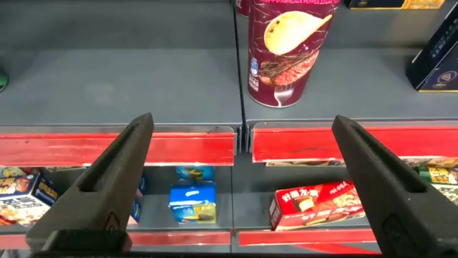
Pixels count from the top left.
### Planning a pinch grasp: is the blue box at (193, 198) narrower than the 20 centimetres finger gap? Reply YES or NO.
YES

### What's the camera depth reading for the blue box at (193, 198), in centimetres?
45.6

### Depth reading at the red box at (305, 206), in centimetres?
47.0

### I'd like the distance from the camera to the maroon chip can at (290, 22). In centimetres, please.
18.3

